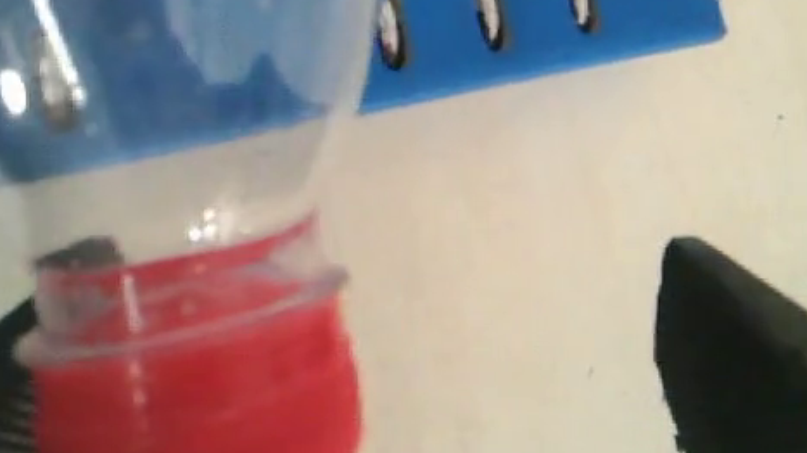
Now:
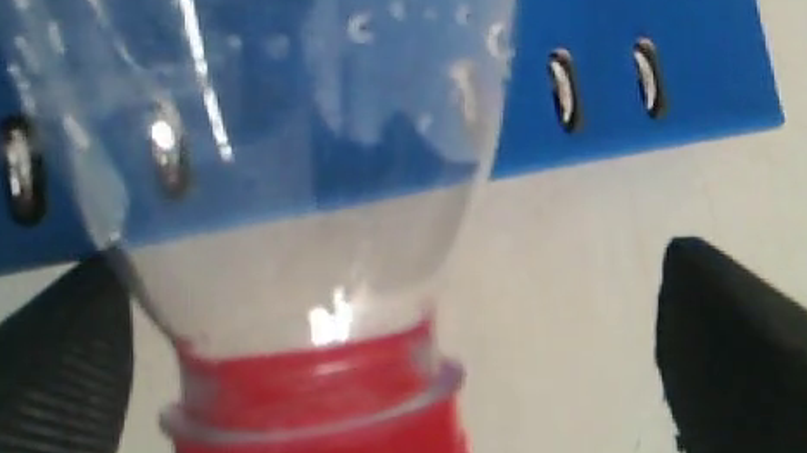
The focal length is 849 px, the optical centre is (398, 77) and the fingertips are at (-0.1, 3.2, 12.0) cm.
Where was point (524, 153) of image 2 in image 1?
[446, 74]
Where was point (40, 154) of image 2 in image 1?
out of view
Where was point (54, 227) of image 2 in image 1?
out of view
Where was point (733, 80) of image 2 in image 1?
out of view
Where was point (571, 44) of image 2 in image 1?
out of view
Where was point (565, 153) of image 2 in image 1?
[492, 72]
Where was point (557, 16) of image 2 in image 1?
out of view
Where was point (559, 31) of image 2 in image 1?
out of view
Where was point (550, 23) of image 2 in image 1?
out of view
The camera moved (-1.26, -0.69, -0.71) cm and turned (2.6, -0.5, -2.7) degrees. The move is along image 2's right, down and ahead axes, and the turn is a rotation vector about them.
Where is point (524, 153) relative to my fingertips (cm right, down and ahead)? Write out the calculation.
Match in image 1: (446, 74)
Lens distortion: small
Without the rotation = (446, 74) rotated by (-2.6, 0.5, 2.7) degrees = (453, 115)
Parallax in x = 453 - 524 = -71 px
Pixels from centre = 453 - 398 = 55 px
Depth = (focal length * move right - pixels from centre * move ahead) / parallax = (849 * (-1.26) - 55 * (-0.71)) / (-71) = (-1069.74 - (-39.05)) / (-71) = -1030.69 / (-71) = 14.5 cm
Right of the camera = (x - centre x) * depth / focal length = (524 - 398) * 14.5 / 849 = 2.2 cm
Down from the camera = (y - centre y) * depth / focal length = (153 - 77) * 14.5 / 849 = 1.3 cm
From the fingertips = (right, down, depth) - fingertips = (2.2, 1.3, 14.5) - (-0.1, 3.2, 12.0) = (2.3, -1.9, 2.5) cm
If I closed now, would that point be between the fingertips? no
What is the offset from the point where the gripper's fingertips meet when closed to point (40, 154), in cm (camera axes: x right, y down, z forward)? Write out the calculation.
Match in image 1: out of view, so can't triangulate
Estimated depth ~ 11.8 cm
Right of the camera = (x - centre x) * depth / focal length = (40 - 398) * 11.8 / 849 = -5.0 cm
Down from the camera = (y - centre y) * depth / focal length = (154 - 77) * 11.8 / 849 = 1.1 cm
From the fingertips = (right, down, depth) - fingertips = (-5.0, 1.1, 11.8) - (-0.1, 3.2, 12.0) = (-4.9, -2.1, -0.2) cm
If I closed now, would that point be between the fingertips? no
